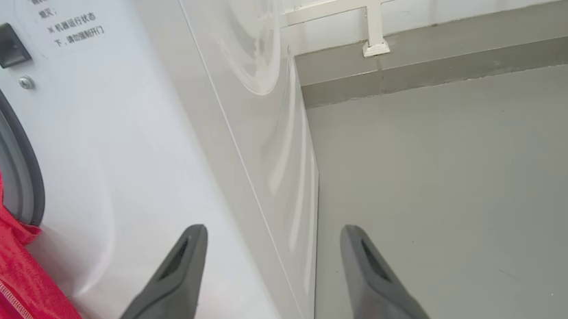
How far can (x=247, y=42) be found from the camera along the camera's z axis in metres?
0.34

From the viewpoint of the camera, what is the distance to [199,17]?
0.23 metres

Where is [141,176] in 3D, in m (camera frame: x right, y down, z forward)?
(-0.097, 0.012, 0.223)

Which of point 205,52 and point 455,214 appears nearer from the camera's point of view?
point 205,52

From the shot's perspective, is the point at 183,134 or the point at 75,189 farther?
the point at 75,189

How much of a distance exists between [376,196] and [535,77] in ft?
1.84

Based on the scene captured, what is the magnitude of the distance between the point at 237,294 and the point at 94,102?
0.21 metres

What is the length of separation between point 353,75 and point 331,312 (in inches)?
26.29

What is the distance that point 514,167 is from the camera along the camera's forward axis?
662mm

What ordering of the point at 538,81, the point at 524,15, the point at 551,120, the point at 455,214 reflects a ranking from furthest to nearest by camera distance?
the point at 524,15, the point at 538,81, the point at 551,120, the point at 455,214

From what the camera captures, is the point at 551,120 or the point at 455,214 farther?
the point at 551,120

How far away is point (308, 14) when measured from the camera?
1003mm

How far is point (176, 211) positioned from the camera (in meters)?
0.24

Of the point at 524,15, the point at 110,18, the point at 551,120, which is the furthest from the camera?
the point at 524,15

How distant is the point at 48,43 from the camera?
171mm

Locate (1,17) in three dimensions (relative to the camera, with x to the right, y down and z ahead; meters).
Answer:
(-0.163, -0.082, 0.183)

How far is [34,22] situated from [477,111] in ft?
2.90

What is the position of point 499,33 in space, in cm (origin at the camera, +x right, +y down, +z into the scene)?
(59.5, -34.8, 97.0)

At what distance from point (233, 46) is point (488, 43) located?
35.45 inches

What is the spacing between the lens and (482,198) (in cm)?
62.4

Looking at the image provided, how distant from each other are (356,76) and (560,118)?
1.542 feet

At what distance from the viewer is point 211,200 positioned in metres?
0.23

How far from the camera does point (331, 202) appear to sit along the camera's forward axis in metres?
0.70
